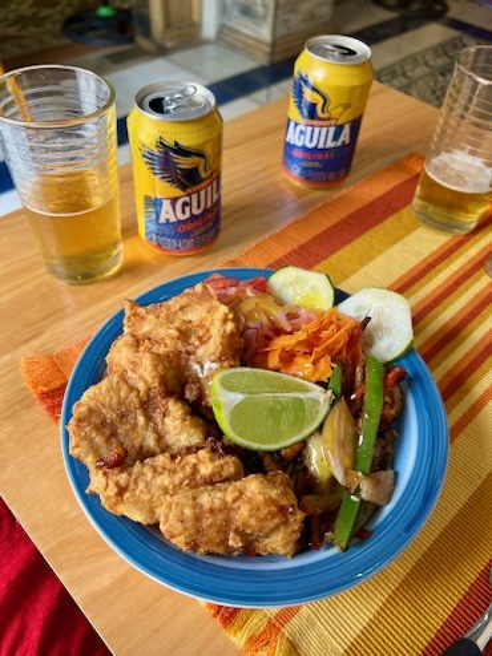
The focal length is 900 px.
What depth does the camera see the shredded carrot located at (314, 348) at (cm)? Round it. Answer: approximately 61 centimeters
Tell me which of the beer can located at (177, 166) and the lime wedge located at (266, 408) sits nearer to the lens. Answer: the lime wedge
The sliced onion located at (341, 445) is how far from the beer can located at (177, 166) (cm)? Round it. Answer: approximately 25 centimeters
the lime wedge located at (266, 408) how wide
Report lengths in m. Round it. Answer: approximately 0.05 meters
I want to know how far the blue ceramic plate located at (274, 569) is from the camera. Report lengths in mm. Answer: approximately 522 millimeters
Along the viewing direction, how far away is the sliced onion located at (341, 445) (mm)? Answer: approximately 556 millimeters
